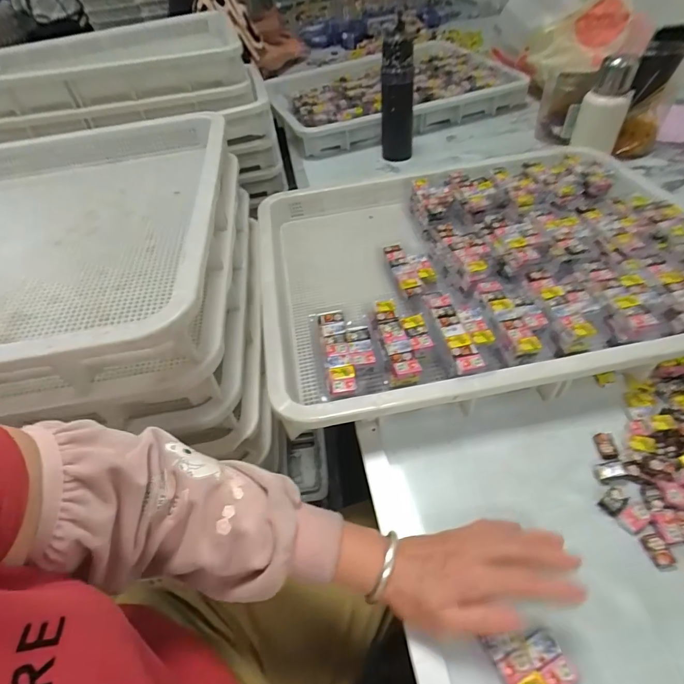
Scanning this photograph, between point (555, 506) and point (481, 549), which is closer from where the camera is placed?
point (481, 549)

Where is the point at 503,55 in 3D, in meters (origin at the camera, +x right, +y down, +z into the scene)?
(0.447, -0.796, 1.137)

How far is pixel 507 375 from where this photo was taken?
1.382 feet

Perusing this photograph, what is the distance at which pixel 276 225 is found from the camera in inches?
28.19

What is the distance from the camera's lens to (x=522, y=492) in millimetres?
407

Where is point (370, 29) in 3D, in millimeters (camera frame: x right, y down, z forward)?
(123, -1337, 1750)

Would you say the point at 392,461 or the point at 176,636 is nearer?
the point at 176,636

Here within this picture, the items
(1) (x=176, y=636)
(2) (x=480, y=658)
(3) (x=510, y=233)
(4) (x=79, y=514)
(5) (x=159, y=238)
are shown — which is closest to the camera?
(4) (x=79, y=514)

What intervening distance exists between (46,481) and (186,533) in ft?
0.344

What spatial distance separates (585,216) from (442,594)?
21.78 inches

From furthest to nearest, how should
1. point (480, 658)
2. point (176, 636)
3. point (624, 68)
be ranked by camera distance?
point (624, 68) > point (176, 636) > point (480, 658)

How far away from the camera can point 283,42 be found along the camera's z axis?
5.062 ft

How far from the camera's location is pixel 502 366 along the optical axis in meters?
0.436

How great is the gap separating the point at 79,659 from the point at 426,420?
1.185 feet

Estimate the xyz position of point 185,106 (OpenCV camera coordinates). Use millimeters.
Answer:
(-290, -436, 757)

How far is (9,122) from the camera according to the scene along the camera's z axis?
28.18 inches

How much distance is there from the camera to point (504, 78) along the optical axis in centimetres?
106.4

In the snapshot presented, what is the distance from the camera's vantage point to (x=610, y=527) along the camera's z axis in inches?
14.74

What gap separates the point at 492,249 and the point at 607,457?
0.302 m

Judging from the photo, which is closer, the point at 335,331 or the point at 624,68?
the point at 335,331

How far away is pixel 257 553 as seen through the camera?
0.310 m

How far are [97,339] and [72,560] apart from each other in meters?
0.150

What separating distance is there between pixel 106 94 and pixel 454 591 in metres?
0.940
